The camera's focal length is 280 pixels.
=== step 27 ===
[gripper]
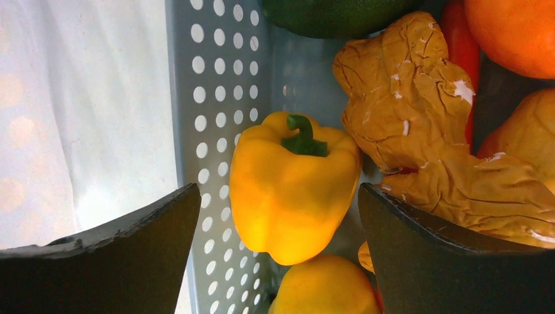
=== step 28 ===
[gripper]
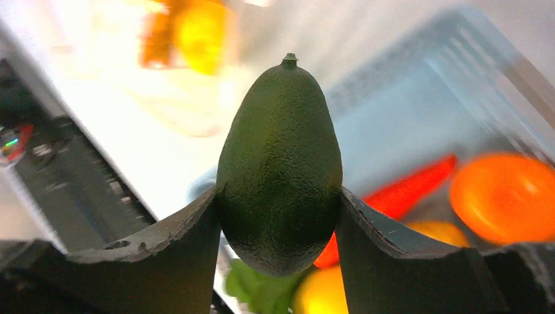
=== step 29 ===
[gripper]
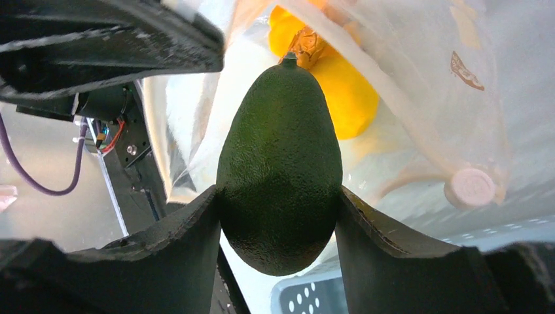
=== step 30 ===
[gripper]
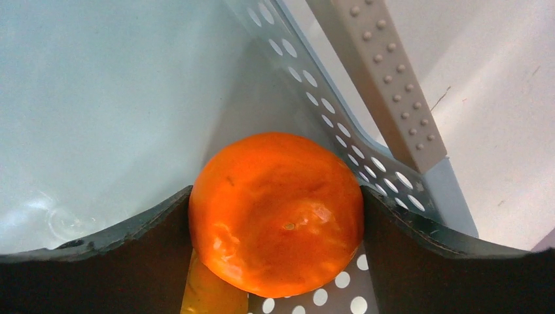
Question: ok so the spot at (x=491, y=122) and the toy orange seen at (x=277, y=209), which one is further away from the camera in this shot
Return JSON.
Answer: {"value": "spot at (x=491, y=122)"}

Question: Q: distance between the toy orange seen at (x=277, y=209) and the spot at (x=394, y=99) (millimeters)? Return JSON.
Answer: {"value_mm": 56}

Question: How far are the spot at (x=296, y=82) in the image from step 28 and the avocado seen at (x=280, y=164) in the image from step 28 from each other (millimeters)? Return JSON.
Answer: {"value_mm": 36}

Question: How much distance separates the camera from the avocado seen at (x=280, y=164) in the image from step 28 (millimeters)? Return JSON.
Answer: {"value_mm": 108}

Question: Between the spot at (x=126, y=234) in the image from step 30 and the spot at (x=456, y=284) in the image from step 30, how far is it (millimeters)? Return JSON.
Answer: {"value_mm": 88}

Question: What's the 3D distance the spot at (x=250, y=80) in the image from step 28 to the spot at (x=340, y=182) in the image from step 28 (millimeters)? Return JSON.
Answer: {"value_mm": 256}

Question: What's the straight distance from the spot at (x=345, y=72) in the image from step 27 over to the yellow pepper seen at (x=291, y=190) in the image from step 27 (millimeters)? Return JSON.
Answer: {"value_mm": 66}

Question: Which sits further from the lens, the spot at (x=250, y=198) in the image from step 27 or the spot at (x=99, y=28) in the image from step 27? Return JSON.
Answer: {"value": "spot at (x=99, y=28) in the image from step 27"}

